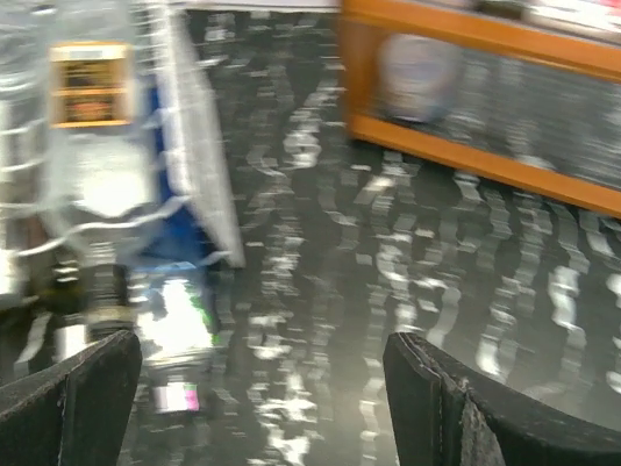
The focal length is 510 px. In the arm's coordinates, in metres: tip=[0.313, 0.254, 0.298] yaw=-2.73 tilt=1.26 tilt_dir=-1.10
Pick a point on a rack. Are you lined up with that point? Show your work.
Rack: pixel (577, 69)
Going straight down, the gripper lands at: (340, 432)
Error right in the image ~ 0.170 m
Error up in the image ~ 0.203 m
Image right, in the arm's axes = (cos(yaw), sin(yaw)) = (cos(-2.73), sin(-2.73)) = (-0.916, -0.400)
Image up, in the arm's axes = (-sin(yaw), cos(yaw)) = (0.400, -0.916)
Move = error right * image right + error up * image up = 0.170 * (-0.916, -0.400) + 0.203 * (0.400, -0.916) = (-0.075, -0.254) m
Goal = tip + move = (0.313, 0.254) + (-0.075, -0.254) = (0.238, 0.000) m
Distance to move = sqrt((-0.075)**2 + (-0.254)**2) = 0.265 m
Lined up (within 0.02 m)? 0.265 >= 0.02, so no
